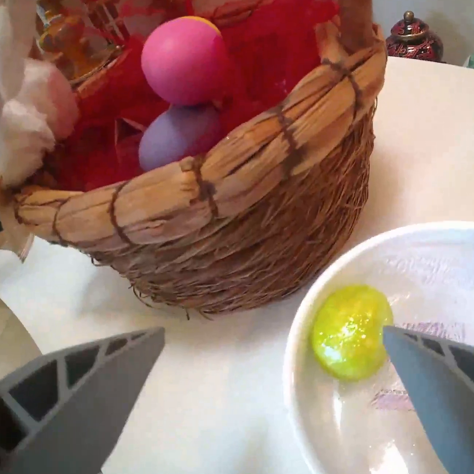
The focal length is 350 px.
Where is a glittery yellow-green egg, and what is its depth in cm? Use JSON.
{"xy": [352, 332], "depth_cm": 14.8}
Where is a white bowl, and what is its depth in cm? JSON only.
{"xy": [468, 230], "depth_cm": 16.1}
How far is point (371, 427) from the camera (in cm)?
15.6
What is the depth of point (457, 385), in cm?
7.4
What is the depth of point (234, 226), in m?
0.16
